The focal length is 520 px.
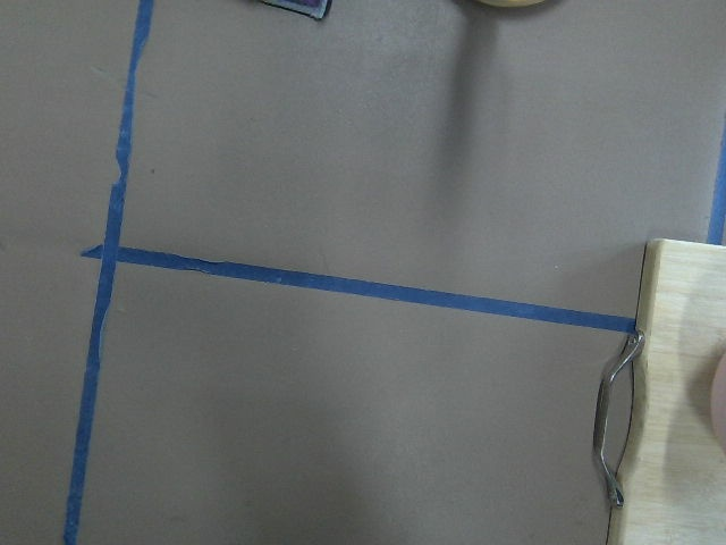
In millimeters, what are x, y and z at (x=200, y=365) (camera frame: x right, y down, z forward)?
(-109, 63, 350)

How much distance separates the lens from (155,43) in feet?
1.135

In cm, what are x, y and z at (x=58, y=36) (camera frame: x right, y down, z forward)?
(-20.2, -15.4, 34.5)

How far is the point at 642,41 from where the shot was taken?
352 millimetres

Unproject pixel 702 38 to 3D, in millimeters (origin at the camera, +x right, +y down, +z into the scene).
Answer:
(229, -157, 353)

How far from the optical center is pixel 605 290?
35.4 cm

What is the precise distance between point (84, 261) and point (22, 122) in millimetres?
101

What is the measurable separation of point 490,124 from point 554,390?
184 mm

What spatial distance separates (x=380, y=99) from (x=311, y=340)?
0.548 ft

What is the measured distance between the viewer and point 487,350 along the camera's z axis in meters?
0.354

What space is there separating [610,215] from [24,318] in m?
0.398

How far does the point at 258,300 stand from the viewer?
0.350 metres

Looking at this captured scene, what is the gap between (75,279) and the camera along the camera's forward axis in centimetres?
34.7

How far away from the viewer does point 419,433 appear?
353mm

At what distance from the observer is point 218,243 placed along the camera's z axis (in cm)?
34.9

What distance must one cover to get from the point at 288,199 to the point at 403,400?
0.155m

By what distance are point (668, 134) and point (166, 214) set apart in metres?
0.341

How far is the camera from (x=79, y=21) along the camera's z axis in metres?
0.345
